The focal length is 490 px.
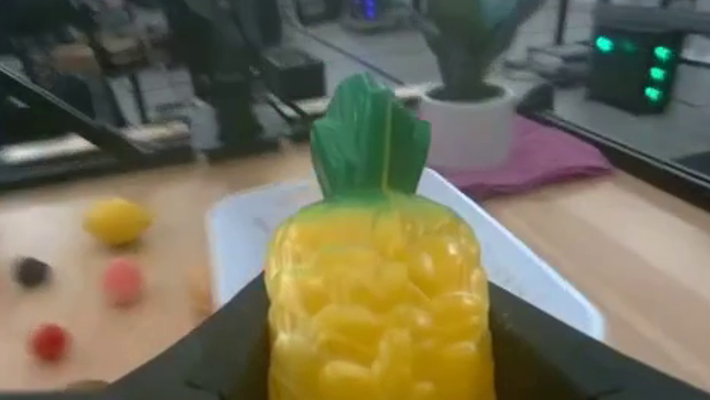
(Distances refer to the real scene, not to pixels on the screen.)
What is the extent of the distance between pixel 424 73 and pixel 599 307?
3687 mm

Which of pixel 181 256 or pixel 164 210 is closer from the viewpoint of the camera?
pixel 181 256

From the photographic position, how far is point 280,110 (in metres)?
0.69

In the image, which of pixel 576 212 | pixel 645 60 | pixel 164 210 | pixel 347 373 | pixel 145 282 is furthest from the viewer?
pixel 645 60

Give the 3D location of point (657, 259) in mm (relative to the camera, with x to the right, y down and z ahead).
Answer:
(231, 46, 390)

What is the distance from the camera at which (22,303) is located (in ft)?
1.24

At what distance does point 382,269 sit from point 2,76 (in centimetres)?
61.8

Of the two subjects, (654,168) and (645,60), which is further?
(645,60)

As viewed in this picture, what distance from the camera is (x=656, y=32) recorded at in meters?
3.05

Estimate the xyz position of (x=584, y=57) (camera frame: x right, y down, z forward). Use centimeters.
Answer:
(175.5, -109.5, 395.6)

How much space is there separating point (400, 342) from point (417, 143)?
42 millimetres

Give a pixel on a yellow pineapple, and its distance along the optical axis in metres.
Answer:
[379,349], 0.080 metres

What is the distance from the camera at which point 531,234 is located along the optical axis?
1.417ft

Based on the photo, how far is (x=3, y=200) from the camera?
56.6 cm

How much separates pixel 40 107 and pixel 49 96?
0.64 inches

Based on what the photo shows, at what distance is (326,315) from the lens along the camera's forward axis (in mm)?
80

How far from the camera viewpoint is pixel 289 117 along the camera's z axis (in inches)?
27.11

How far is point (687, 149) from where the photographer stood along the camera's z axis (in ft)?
8.80
